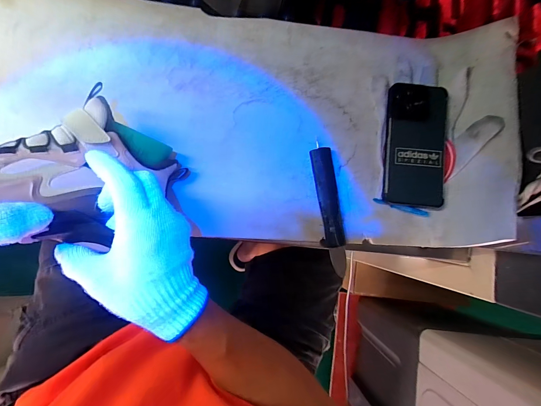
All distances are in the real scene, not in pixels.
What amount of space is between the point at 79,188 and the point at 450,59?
488 millimetres

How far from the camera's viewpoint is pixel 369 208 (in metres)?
0.400

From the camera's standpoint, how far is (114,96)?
0.370 m

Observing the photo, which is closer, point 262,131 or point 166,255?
point 166,255

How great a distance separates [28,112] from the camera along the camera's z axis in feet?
1.176

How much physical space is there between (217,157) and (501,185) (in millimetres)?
344

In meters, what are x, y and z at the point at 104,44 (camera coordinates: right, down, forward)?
(-0.209, -0.201, 0.370)

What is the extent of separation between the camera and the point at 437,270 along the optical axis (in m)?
0.512

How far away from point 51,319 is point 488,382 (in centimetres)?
70.7

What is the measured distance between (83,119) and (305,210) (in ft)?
0.892

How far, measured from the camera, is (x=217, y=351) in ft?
0.961

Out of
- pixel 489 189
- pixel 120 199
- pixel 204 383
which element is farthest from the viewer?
pixel 489 189

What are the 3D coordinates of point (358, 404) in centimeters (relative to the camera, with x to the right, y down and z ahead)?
(27.8, 63.6, 92.6)

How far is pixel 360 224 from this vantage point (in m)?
0.402

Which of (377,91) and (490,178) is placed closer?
(490,178)

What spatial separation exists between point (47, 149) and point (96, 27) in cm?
19.7

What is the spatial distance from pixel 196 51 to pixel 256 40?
8.1 centimetres

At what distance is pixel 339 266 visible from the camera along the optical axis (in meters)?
0.387

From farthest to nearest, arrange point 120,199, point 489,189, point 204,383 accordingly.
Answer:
point 489,189 > point 204,383 > point 120,199

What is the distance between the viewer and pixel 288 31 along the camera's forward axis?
40.2cm

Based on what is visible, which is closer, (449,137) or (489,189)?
(489,189)

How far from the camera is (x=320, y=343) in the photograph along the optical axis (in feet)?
1.704

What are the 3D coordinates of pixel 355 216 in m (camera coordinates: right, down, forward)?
(0.115, 0.019, 0.401)
